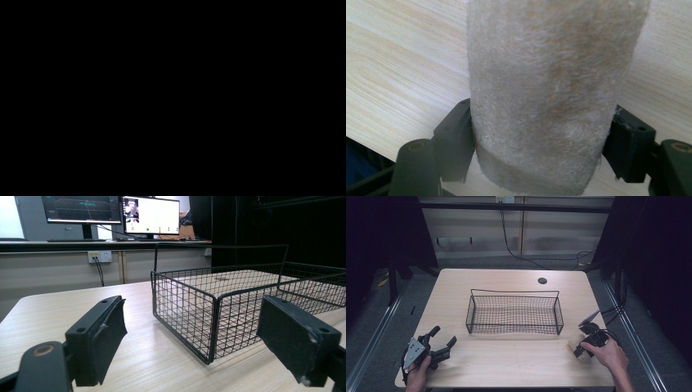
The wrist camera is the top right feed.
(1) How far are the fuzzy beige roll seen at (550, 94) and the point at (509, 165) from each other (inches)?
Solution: 1.4 inches
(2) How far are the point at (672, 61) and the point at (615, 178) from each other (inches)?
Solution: 3.3 inches
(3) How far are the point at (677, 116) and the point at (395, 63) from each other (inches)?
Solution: 7.6 inches
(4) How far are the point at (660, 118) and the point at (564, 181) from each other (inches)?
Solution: 3.1 inches
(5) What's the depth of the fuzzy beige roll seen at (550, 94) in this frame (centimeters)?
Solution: 5.4 centimeters
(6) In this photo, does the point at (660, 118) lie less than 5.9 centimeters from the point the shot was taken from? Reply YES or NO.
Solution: NO
